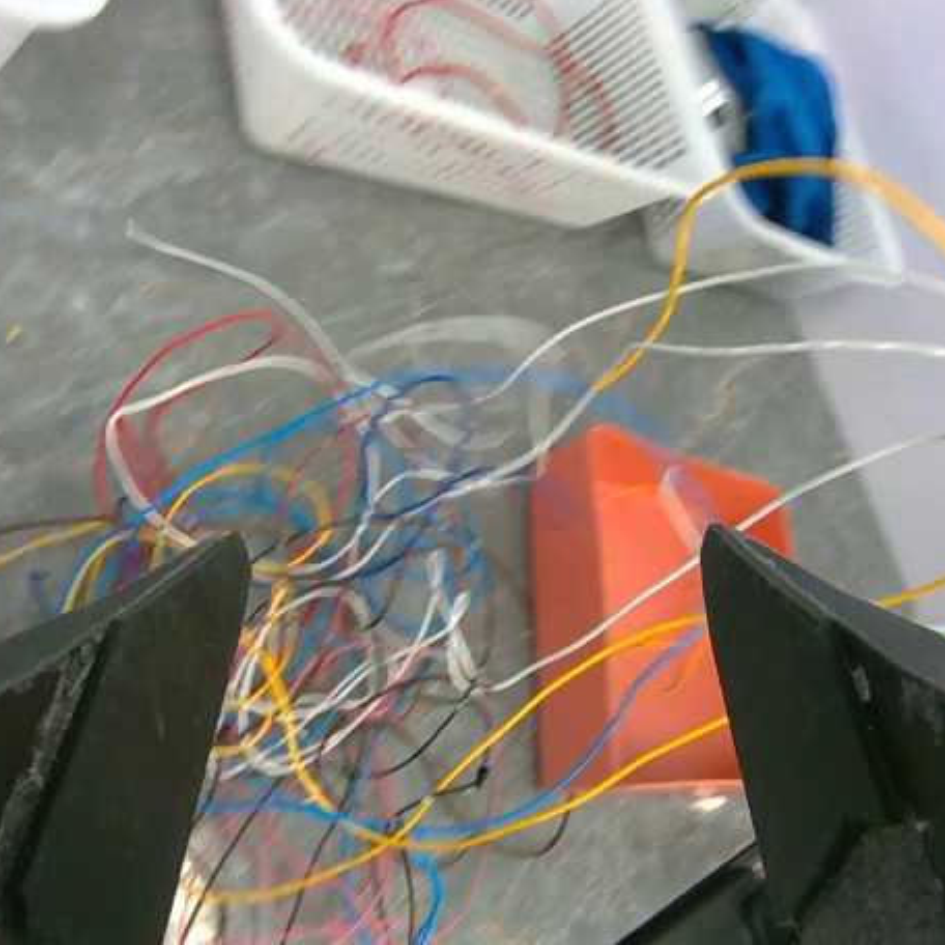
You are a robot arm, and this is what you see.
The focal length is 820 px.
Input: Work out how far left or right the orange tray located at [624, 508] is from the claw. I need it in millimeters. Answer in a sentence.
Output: Seen from the wrist camera, the orange tray is offset from the fingertips by 98mm to the right.
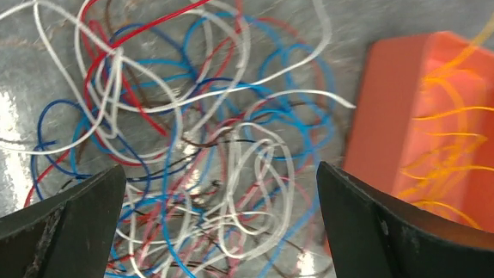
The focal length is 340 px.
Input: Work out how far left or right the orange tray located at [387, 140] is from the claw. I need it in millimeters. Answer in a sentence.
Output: Seen from the wrist camera, the orange tray is offset from the fingertips by 128mm to the right.
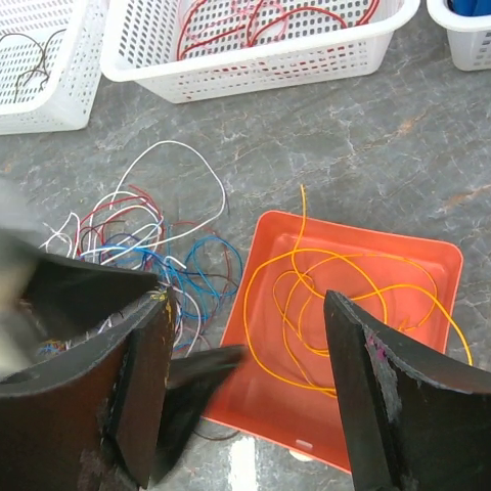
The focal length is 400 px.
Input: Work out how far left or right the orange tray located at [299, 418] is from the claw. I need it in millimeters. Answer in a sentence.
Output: Seen from the wrist camera, the orange tray is offset from the fingertips by 44mm to the right.
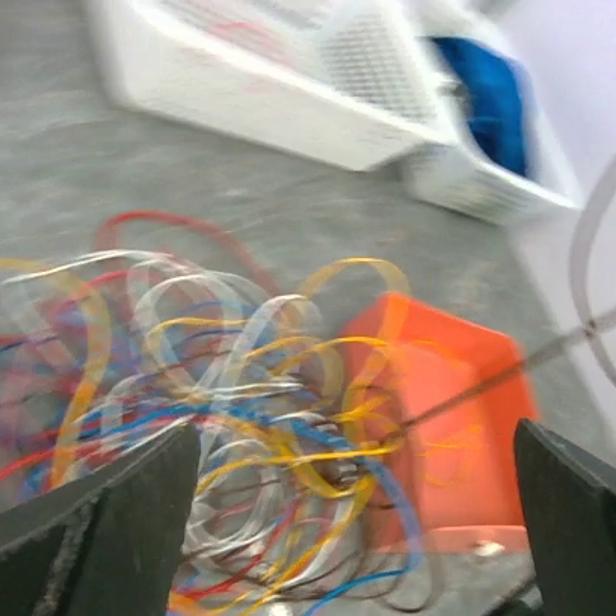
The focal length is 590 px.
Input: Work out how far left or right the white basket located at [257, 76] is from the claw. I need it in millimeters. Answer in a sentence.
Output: Seen from the wrist camera, the white basket located at [257, 76] is offset from the fingertips by 74mm to the left.
